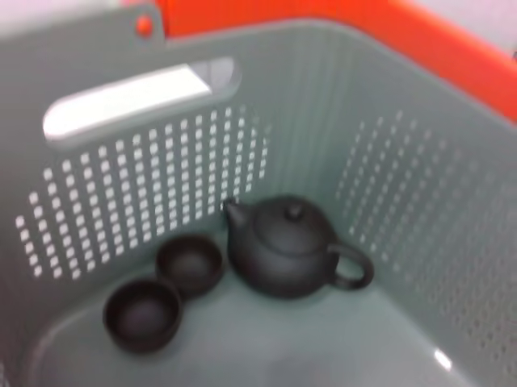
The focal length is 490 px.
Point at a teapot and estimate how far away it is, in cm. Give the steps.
Position in the image: (286, 250)
Endpoints: (228, 249), (347, 244)
Apparent size = sqrt((347 - 228)^2 + (249 - 244)^2) = 119 px
Real size: about 8.8 cm
Depth = focal length * real size / apparent size = 490 * 8.8 / 119 = 36.2 cm
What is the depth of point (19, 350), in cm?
29.8
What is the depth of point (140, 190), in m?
0.311
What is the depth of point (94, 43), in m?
0.232
